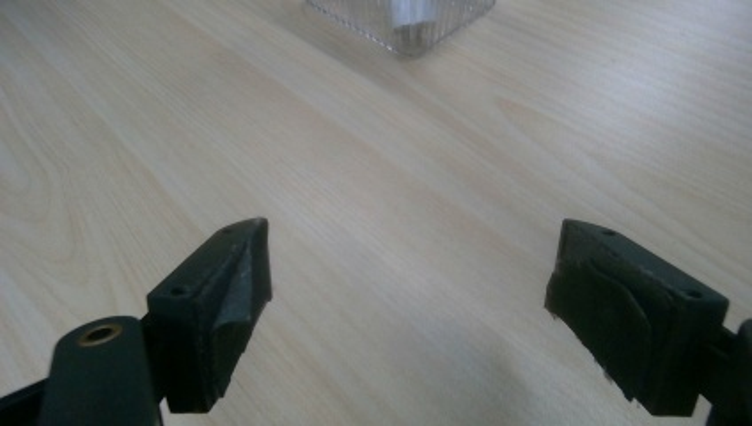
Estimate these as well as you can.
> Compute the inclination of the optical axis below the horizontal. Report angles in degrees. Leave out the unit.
58
